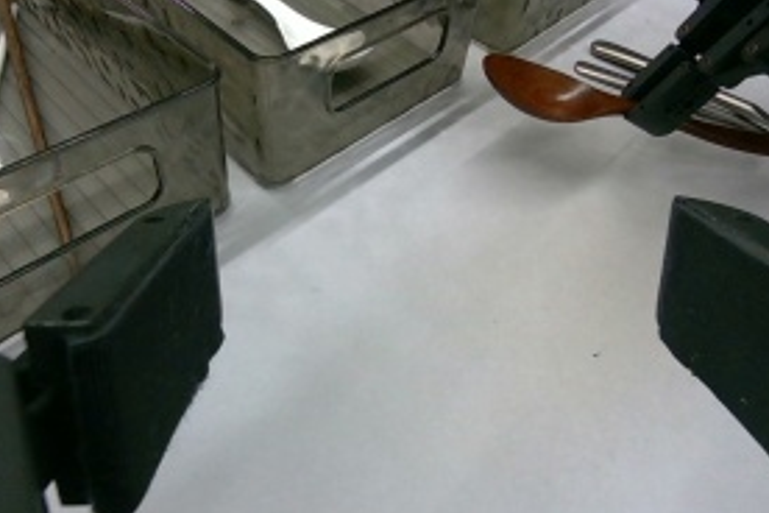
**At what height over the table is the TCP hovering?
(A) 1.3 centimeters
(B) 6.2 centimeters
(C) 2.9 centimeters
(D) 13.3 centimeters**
(D) 13.3 centimeters

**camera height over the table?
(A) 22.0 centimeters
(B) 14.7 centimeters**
(A) 22.0 centimeters

